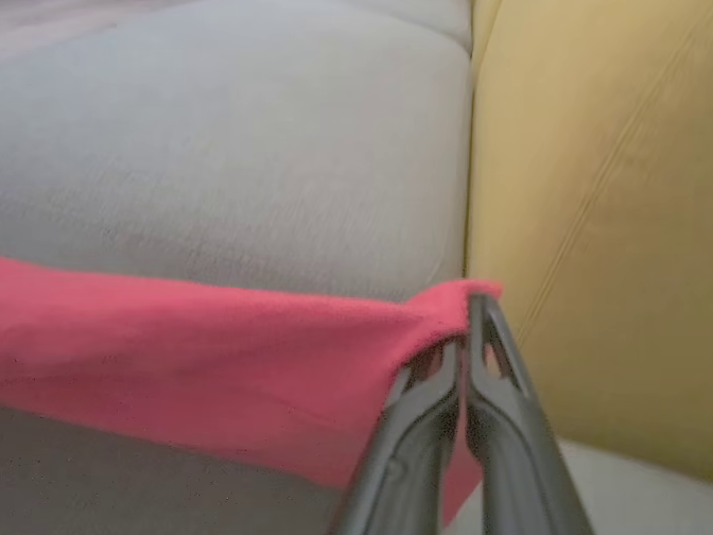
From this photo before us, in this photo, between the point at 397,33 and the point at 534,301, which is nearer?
the point at 534,301

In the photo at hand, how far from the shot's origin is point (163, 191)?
480 mm

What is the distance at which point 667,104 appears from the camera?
0.912 feet

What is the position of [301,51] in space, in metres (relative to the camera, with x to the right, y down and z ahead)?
(-0.081, -0.331, 0.830)

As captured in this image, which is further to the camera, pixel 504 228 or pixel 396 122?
pixel 396 122

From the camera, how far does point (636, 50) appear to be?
296 mm

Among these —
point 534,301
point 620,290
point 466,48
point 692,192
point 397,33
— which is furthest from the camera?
point 466,48

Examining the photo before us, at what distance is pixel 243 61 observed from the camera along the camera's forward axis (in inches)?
28.88

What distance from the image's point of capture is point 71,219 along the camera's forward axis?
1.510 ft

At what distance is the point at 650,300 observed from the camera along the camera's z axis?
0.33m

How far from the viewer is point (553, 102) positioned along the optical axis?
402 mm

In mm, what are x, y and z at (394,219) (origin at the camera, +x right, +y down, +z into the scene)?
(38, -48, 527)

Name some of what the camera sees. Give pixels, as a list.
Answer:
- garment [96,333]

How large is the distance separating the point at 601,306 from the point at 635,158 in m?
0.11

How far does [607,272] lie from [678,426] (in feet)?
0.56

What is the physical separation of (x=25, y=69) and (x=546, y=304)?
1.889ft

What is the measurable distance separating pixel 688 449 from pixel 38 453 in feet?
1.48

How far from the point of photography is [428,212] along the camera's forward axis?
55.9 cm
